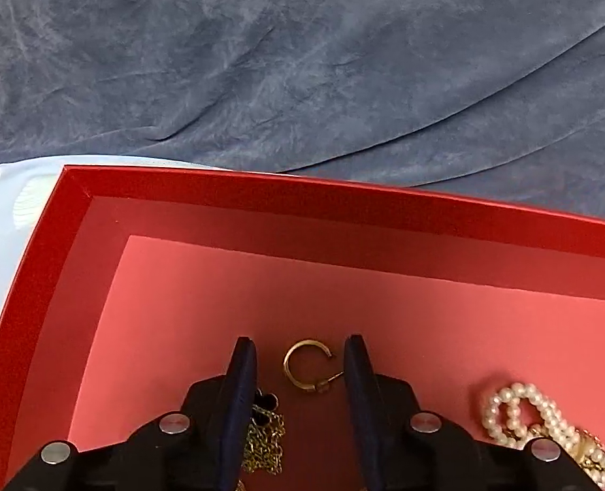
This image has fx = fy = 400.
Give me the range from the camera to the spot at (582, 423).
Maybe 104 millimeters.
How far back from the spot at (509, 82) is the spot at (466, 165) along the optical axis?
107 millimeters.
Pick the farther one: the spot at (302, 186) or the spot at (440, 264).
The spot at (440, 264) is the farther one.
